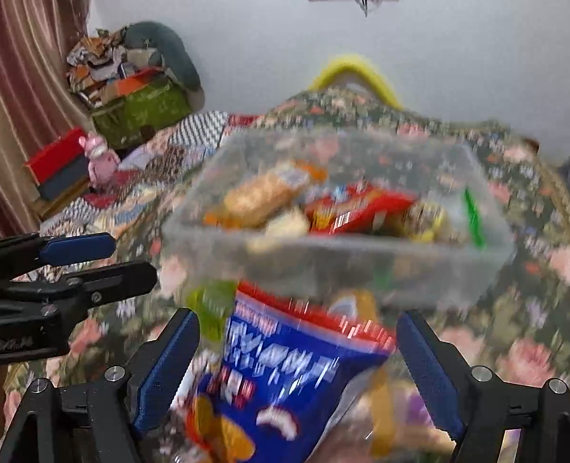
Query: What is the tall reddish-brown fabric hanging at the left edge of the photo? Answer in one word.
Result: Curtain
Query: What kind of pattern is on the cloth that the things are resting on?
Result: A floral pattern
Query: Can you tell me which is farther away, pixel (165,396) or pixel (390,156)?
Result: pixel (390,156)
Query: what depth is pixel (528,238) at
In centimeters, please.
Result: 25.0
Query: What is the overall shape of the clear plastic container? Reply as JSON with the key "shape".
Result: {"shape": "rectangular"}
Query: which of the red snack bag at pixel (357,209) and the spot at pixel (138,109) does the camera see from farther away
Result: spot at pixel (138,109)
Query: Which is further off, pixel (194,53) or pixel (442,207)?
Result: pixel (194,53)
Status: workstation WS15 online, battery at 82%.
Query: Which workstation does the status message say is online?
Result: WS15
